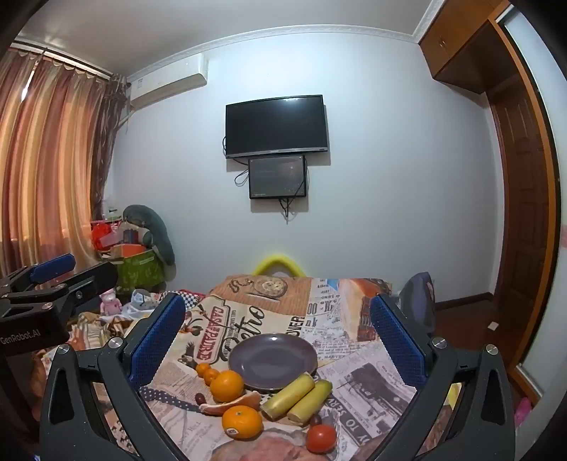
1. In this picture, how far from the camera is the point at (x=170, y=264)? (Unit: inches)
65.4 in
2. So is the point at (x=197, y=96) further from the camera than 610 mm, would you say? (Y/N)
Y
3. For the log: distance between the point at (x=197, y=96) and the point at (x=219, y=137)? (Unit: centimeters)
49.5 cm
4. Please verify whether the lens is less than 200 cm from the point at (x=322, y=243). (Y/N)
Y
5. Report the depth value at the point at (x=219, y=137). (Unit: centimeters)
154.2 cm
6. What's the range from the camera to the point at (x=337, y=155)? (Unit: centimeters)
143.9 cm
